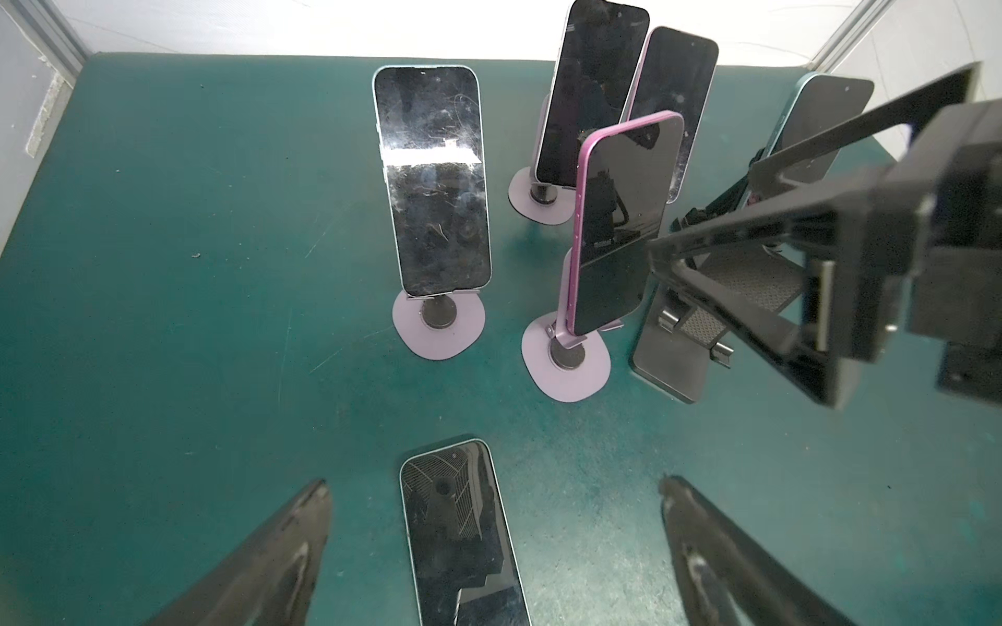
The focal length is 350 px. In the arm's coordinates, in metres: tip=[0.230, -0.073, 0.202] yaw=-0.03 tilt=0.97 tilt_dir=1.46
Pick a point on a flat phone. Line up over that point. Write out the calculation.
Flat phone: at (461, 531)
Where the gripper would land: (458, 504)
Offset right in the image ≈ 0.002 m
Offset up in the image ≈ -0.016 m
Image right, in the arm's axes = (cos(yaw), sin(yaw)) = (cos(-0.03), sin(-0.03)) = (1.000, -0.030)
Image up, in the arm's axes = (-sin(yaw), cos(yaw)) = (0.030, 1.000)
Move = offset right × image right + offset up × image up = 0.002 × (1.000, -0.030) + (-0.016) × (0.030, 1.000) = (0.002, -0.016) m
Goal = tip + move = (0.230, -0.073) + (0.002, -0.016) = (0.232, -0.089) m
Distance to move = √(0.002² + (-0.016)²) = 0.016 m
Already lined up (within 0.02 m)? 0.016 < 0.02, so yes
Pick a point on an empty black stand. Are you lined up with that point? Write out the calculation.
Empty black stand: at (677, 347)
Where the gripper would land: (458, 504)
Offset right in the image ≈ 0.211 m
Offset up in the image ≈ 0.126 m
Image right, in the arm's axes = (cos(yaw), sin(yaw)) = (cos(-0.03), sin(-0.03)) = (1.000, -0.030)
Image up, in the arm's axes = (-sin(yaw), cos(yaw)) = (0.030, 1.000)
Move = offset right × image right + offset up × image up = 0.211 × (1.000, -0.030) + 0.126 × (0.030, 1.000) = (0.215, 0.120) m
Goal = tip + move = (0.230, -0.073) + (0.215, 0.120) = (0.445, 0.047) m
Distance to move = √(0.215² + 0.120²) = 0.246 m
Lined up (within 0.02 m)? 0.246 ≥ 0.02, so no
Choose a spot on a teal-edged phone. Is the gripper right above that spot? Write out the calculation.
Teal-edged phone: at (433, 179)
Where the gripper would land: (458, 504)
Offset right in the image ≈ -0.031 m
Offset up in the image ≈ 0.189 m
Image right, in the arm's axes = (cos(yaw), sin(yaw)) = (cos(-0.03), sin(-0.03)) = (1.000, -0.030)
Image up, in the arm's axes = (-sin(yaw), cos(yaw)) = (0.030, 1.000)
Move = offset right × image right + offset up × image up = -0.031 × (1.000, -0.030) + 0.189 × (0.030, 1.000) = (-0.025, 0.190) m
Goal = tip + move = (0.230, -0.073) + (-0.025, 0.190) = (0.205, 0.117) m
Distance to move = √((-0.025)² + 0.190²) = 0.192 m
Lined up (within 0.02 m)? 0.192 ≥ 0.02, so no
